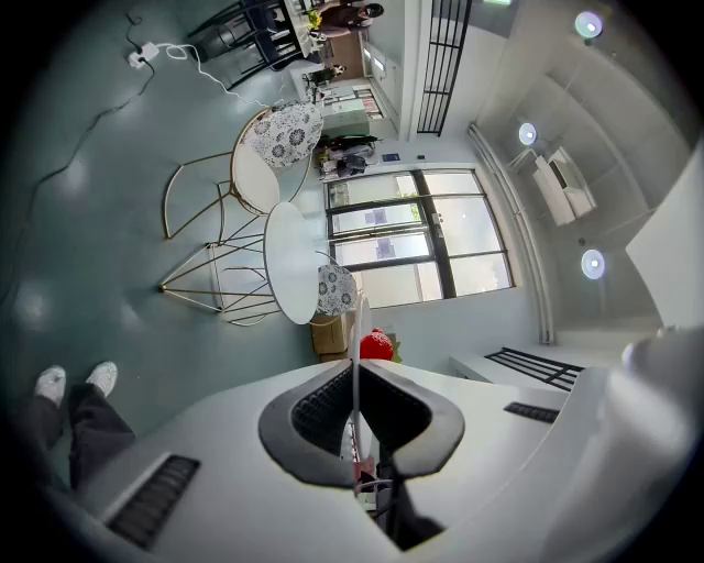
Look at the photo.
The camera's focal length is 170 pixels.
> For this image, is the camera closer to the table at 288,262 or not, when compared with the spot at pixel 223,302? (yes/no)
Yes.
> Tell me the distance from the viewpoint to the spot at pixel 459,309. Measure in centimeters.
Approximately 298.9 cm.
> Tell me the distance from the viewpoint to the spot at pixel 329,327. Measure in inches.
The depth is 83.6 in.
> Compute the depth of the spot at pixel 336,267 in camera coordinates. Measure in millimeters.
Around 1283 mm.
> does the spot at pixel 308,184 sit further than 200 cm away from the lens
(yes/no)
Yes.
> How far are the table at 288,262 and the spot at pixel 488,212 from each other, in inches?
200.7 in or so.
